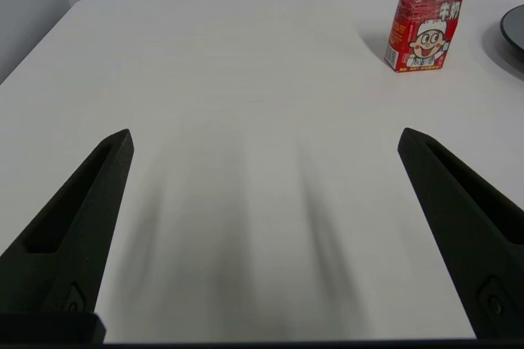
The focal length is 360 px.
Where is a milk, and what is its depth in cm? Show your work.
Position in the image: (427, 20)
Edge pixels: (395, 11), (456, 27)
Size in the image = sqrt((456 - 395)**2 + (27 - 11)**2) = 63 px
Real size ~ 5.6 cm
Distance = focal length * real size / size in the image = 360 * 5.6 / 63 = 32.0 cm
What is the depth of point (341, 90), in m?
0.333
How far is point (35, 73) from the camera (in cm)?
39.5
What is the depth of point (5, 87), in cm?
37.6
